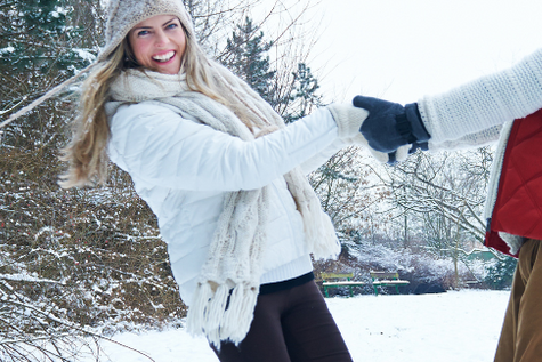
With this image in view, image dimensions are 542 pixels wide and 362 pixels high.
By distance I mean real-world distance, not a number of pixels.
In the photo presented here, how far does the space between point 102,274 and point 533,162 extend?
7.47m

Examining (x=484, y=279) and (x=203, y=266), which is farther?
(x=484, y=279)

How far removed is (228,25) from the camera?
31.5 feet

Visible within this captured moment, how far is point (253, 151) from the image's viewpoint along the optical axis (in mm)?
1833

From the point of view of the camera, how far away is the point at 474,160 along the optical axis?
19.7m

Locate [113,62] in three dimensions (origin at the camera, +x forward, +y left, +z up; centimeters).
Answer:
(222, 46, 35)

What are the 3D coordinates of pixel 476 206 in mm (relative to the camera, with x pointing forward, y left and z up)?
(17245, -5408, -646)

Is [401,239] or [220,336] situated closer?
[220,336]

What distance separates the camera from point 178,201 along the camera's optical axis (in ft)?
6.98

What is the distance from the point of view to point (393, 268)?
68.4 feet

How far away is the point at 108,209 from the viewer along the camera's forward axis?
29.4 ft

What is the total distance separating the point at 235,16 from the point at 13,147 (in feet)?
10.6

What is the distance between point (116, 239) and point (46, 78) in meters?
2.58

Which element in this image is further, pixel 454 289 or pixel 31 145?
pixel 454 289

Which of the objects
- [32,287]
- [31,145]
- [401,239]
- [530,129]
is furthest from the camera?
[401,239]

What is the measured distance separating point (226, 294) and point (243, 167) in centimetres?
36

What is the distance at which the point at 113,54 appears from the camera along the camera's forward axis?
2.26 meters

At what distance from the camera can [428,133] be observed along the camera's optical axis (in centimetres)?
176

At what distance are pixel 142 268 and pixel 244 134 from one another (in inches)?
276

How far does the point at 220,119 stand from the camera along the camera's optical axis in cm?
212

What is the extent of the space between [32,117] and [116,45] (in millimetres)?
8050

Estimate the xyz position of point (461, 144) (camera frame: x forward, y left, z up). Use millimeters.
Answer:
(1978, -571, 111)

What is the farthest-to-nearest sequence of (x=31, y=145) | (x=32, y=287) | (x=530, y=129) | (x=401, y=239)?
1. (x=401, y=239)
2. (x=31, y=145)
3. (x=32, y=287)
4. (x=530, y=129)
